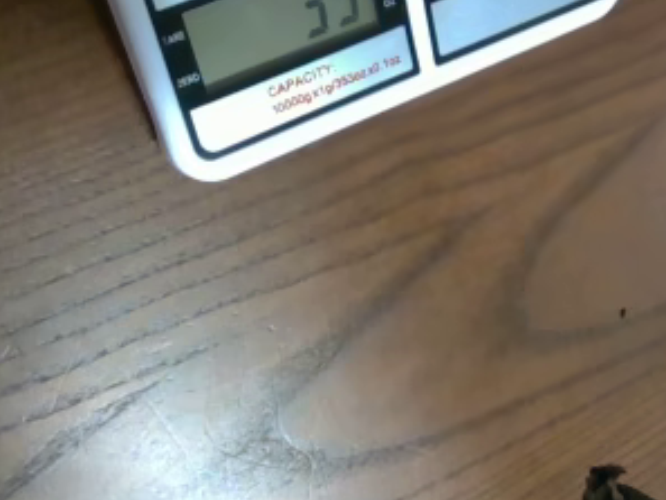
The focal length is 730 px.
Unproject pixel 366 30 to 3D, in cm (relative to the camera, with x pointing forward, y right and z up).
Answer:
(19.5, 0.8, 5.8)

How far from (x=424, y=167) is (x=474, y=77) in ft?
0.104

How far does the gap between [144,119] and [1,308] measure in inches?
2.45

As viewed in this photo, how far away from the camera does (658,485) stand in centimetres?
31.4

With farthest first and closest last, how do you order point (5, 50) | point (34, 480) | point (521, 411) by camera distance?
1. point (521, 411)
2. point (34, 480)
3. point (5, 50)

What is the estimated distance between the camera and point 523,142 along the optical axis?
0.811 feet

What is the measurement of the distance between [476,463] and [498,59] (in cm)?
13.9

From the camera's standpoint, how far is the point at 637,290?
285 mm

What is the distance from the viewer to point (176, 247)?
0.655 ft

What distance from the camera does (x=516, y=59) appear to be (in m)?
0.240

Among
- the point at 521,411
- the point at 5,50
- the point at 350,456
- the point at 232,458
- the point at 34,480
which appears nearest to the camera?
the point at 5,50

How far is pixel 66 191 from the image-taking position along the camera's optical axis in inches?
7.21

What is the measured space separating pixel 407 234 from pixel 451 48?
0.058 meters

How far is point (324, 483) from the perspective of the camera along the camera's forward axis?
23.8 cm

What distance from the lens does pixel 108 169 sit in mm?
187

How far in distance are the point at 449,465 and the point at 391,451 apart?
0.086ft

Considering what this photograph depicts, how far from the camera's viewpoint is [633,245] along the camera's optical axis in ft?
0.916

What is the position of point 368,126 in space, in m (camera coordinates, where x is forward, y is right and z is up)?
(0.220, 0.010, 0.036)

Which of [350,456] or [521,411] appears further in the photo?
[521,411]

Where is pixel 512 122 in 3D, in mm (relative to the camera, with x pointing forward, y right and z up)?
(244, 57, 41)

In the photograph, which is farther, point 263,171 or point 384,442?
point 384,442

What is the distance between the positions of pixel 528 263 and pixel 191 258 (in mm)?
119

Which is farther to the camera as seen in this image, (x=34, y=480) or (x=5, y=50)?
(x=34, y=480)
